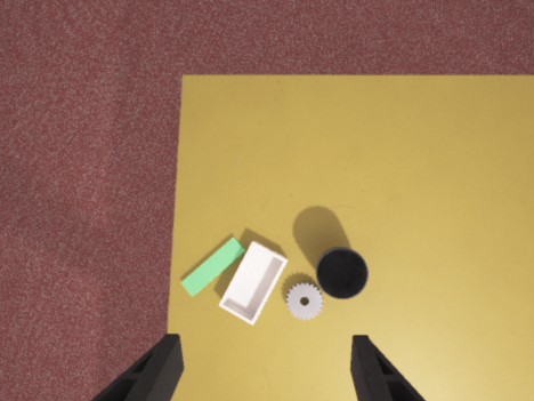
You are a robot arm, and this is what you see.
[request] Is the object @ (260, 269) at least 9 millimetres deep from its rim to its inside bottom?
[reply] yes
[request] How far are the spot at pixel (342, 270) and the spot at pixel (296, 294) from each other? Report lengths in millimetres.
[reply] 67 millimetres
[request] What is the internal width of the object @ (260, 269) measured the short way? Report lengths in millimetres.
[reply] 43 millimetres
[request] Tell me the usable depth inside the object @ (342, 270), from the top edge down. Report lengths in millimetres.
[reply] 50 millimetres
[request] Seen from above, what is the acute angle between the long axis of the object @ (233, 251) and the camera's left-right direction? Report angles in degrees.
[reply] 40°
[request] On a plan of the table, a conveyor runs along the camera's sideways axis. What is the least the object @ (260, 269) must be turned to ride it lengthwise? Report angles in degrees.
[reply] 62°
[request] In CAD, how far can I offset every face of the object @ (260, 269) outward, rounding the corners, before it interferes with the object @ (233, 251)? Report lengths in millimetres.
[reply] 5 millimetres
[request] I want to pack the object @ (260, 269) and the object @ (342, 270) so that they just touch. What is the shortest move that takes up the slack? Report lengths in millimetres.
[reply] 37 millimetres
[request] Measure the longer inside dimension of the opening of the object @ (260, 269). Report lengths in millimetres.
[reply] 85 millimetres
